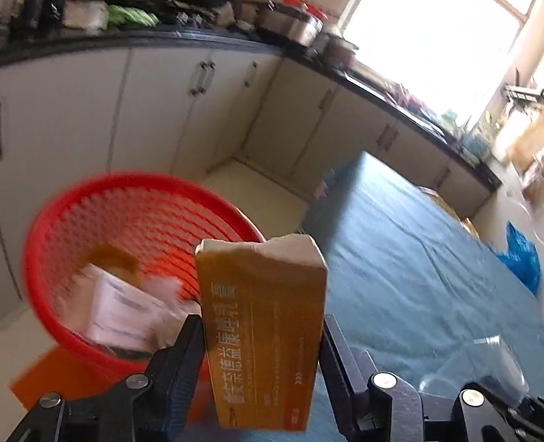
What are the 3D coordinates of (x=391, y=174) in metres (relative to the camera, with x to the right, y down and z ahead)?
(0.273, -0.109, 0.658)

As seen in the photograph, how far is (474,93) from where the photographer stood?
1689mm

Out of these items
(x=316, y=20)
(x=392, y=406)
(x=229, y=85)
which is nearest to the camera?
(x=392, y=406)

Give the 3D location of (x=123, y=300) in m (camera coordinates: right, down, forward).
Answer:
(-0.113, 0.059, 0.206)

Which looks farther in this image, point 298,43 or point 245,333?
point 298,43

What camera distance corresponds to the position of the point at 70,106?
52.8 centimetres

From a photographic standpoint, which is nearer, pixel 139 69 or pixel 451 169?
pixel 139 69

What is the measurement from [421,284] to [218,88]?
1.073m

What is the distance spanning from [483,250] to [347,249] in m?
0.536

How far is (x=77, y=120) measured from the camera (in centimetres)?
57.7

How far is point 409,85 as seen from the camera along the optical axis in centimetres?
185.5

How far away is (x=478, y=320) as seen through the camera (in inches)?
14.45

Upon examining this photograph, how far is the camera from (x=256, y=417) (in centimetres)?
11.9

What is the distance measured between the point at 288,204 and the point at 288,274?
1.677m

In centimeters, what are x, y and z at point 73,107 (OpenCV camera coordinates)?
(-43.8, -26.3, 54.0)

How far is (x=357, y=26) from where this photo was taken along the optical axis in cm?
180.5

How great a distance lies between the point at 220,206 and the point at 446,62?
2.194m

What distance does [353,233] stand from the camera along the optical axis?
37.1 cm

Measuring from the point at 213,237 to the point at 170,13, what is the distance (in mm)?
939

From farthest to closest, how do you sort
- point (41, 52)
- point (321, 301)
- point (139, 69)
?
point (139, 69) → point (41, 52) → point (321, 301)

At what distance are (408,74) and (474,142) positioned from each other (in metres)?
0.657

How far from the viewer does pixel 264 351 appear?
0.102 meters
